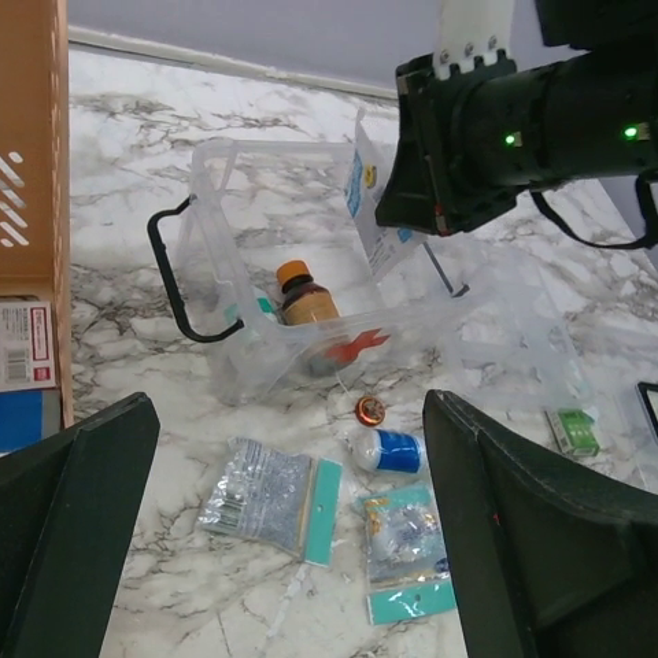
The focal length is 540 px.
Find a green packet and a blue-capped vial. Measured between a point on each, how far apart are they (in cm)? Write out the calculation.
Green packet: at (573, 429), depth: about 52.1 cm
Blue-capped vial: at (391, 450), depth: about 41.7 cm
Difference across the image: about 19.3 cm
Depth difference = 52.1 - 41.7 = 10.4 cm
Distance = sqrt(difference across the image^2 + depth difference^2) = sqrt(19.3^2 + 10.4^2) = 21.9 cm
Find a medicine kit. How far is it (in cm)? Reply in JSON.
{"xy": [270, 359], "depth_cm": 36.1}
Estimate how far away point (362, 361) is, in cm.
48.0
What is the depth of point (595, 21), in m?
0.207
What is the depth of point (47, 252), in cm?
37.4
